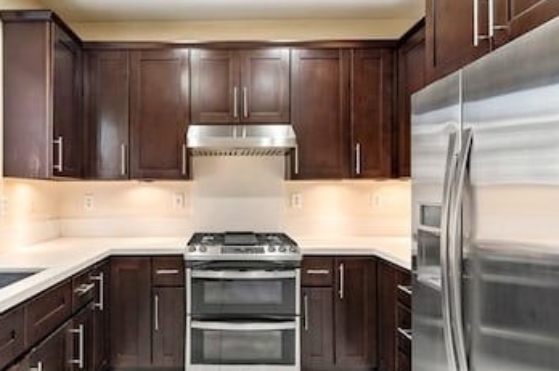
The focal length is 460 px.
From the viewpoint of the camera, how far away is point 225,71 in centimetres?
340

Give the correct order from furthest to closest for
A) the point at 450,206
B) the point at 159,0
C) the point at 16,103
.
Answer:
the point at 159,0, the point at 16,103, the point at 450,206

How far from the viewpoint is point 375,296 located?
3129 mm

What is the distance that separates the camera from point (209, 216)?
3680 millimetres

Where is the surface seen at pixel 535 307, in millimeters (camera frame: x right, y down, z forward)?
(724, 351, 1426)

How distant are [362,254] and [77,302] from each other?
5.88 ft

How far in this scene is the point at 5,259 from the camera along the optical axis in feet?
7.65

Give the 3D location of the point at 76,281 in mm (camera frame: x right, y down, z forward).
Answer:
(-1063, 502, 2292)

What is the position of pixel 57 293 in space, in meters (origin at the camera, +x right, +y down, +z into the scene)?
(-1.03, 0.50, 2.02)

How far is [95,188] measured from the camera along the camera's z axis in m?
3.59

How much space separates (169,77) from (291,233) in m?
1.54

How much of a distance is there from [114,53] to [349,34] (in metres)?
1.85

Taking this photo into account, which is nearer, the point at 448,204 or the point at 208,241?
the point at 448,204

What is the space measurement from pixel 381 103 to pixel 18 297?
274 centimetres

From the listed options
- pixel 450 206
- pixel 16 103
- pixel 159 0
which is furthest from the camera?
pixel 159 0

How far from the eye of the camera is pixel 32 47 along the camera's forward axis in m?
2.68

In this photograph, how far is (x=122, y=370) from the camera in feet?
9.74

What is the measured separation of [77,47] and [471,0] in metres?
2.57

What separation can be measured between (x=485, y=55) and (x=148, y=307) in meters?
2.39

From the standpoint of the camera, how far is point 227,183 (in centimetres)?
368

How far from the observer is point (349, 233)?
3.77m

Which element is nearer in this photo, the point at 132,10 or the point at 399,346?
the point at 399,346

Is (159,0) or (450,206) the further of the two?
(159,0)
